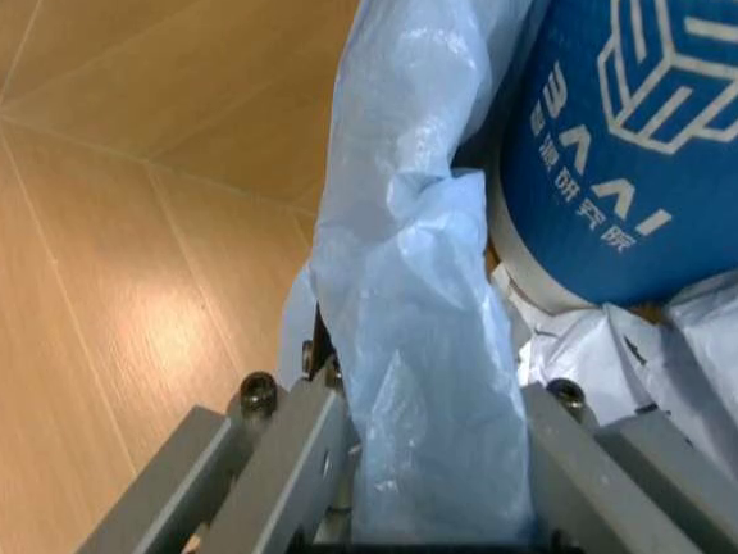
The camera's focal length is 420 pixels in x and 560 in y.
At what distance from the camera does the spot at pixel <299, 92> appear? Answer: about 61.1 cm
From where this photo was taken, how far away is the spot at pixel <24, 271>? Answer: about 49.8 cm
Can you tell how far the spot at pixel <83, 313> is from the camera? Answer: about 50.2 cm
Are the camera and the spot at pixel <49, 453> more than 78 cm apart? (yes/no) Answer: no
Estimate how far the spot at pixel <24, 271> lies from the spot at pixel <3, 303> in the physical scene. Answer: about 3.6 cm
